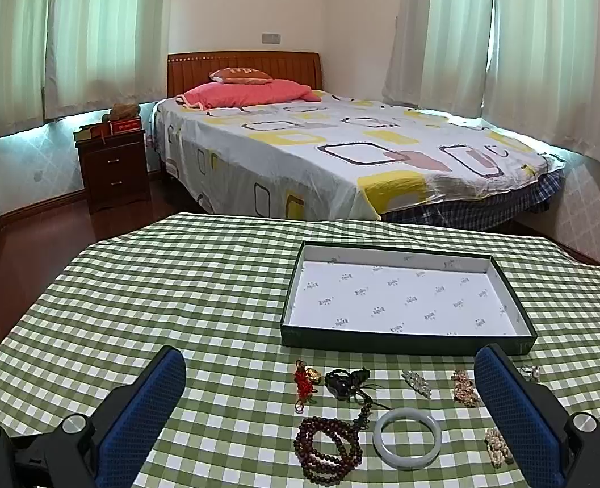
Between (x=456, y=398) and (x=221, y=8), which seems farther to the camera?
(x=221, y=8)

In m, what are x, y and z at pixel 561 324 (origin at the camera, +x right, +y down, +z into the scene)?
(0.405, 0.125, 0.424)

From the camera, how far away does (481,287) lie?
0.52m

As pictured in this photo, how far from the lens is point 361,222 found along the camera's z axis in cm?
73.9

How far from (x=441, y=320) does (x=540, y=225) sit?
1.67 metres

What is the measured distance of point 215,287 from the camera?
1.707ft

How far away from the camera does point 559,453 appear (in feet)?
0.17

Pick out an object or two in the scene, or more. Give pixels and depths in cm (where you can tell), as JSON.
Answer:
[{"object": "shallow dark tray", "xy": [408, 342], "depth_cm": 38.6}, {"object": "pale jade bangle", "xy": [406, 437]}, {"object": "dark bead necklace", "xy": [328, 450]}]

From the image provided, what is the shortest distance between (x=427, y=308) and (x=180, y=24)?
2619 millimetres

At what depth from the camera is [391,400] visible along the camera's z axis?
33.8 cm

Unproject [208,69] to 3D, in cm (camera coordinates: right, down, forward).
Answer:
(-71.1, -130.9, 235.0)

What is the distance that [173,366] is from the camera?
4.11 inches

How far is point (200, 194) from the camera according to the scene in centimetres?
161.5

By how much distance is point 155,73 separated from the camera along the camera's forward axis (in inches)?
81.62

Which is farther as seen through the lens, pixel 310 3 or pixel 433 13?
pixel 310 3

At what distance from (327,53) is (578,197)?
2343 mm

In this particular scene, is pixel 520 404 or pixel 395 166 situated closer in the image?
pixel 520 404

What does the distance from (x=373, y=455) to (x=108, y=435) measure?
28.7 centimetres
